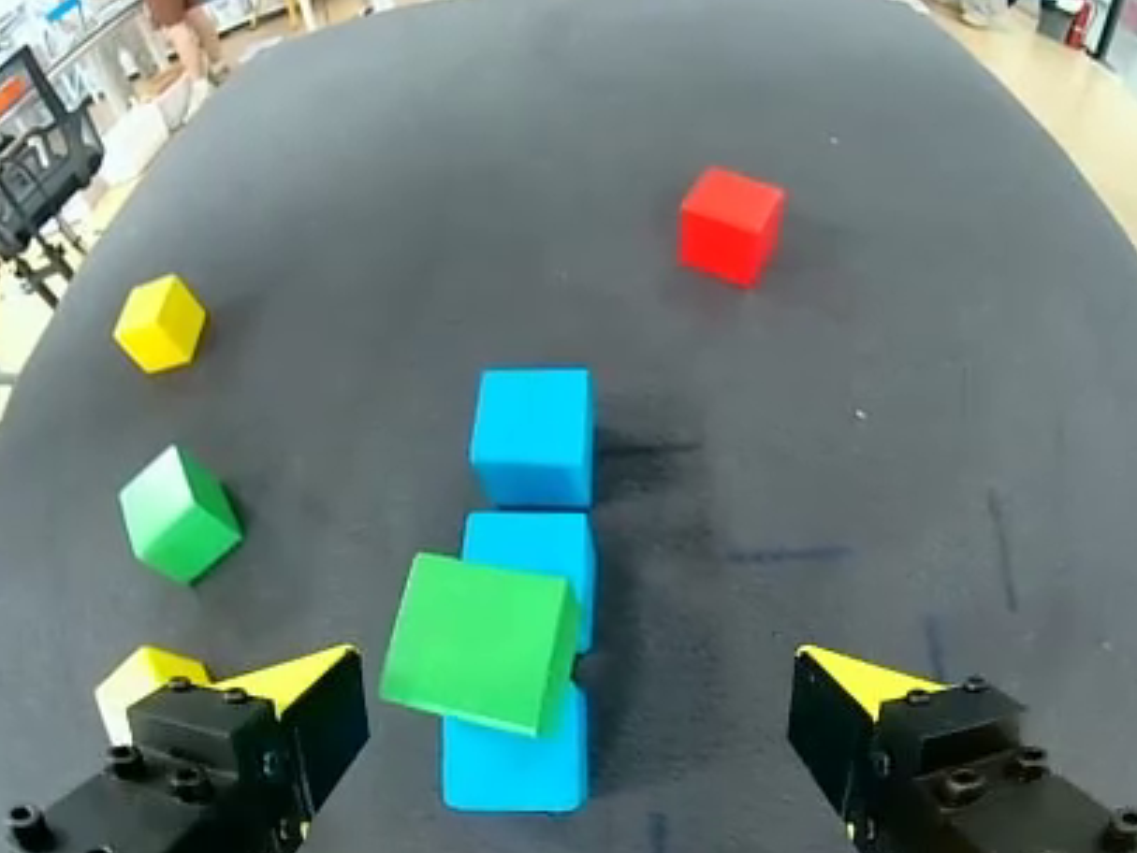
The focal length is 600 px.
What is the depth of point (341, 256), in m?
0.243
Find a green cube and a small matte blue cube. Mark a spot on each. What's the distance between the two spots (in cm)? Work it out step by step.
Green cube: at (484, 635), depth ≈ 10.1 cm
Small matte blue cube: at (534, 413), depth ≈ 15.8 cm
Difference in the image plane ≈ 4.3 cm
Depth difference = 15.8 - 10.1 = 5.7 cm
Distance = sqrt(difference in the image plane^2 + depth difference^2) = sqrt(4.3^2 + 5.7^2) = 7.1 cm
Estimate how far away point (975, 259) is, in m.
0.219
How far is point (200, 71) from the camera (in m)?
2.077
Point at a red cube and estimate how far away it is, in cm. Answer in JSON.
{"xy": [728, 214], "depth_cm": 19.5}
